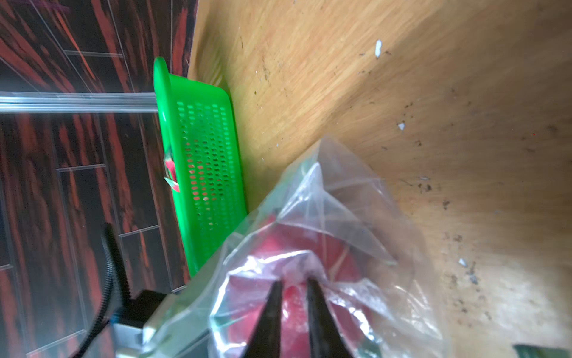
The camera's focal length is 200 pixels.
<question>How far apart sideways are the gripper tips and the green basket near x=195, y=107, and in what direction? (Unit: centimetres) Answer in a sentence.</question>
<answer>The side offset from the fingertips to the green basket works out to 13.6 centimetres to the left.</answer>
<question>The green basket: how far in front of the fingers, along the direction the hand points? (Unit: centimetres) Answer in a sentence.</question>
<answer>Depth-wise, along the approach, the green basket lies in front of the fingers by 23.1 centimetres.</answer>
